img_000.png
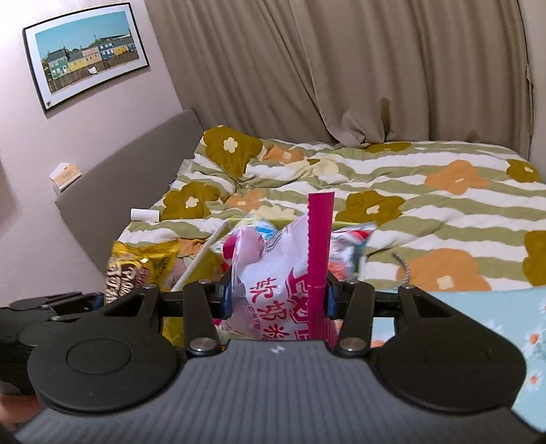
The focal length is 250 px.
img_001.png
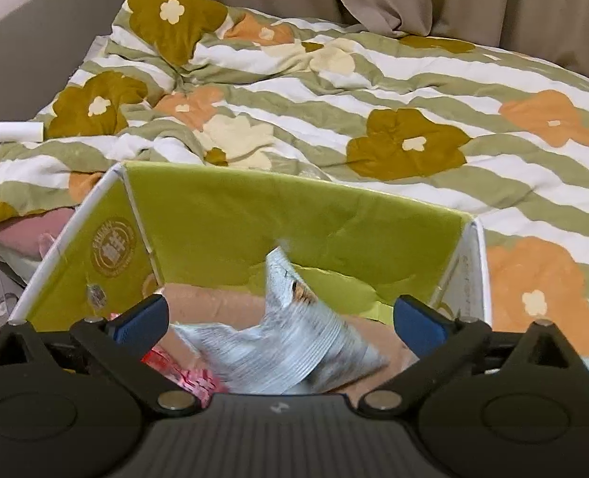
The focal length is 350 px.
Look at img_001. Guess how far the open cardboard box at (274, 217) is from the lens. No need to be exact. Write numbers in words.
Twenty-three centimetres.
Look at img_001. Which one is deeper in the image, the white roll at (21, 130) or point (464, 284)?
The white roll at (21, 130).
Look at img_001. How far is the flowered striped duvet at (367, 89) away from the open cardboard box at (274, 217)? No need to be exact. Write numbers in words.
Sixty-seven centimetres.
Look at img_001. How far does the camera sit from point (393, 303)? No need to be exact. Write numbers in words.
Twenty-six centimetres.
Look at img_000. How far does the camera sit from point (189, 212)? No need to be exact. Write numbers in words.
One hundred five centimetres.
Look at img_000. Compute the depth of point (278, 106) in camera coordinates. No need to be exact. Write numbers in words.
One hundred forty-two centimetres.
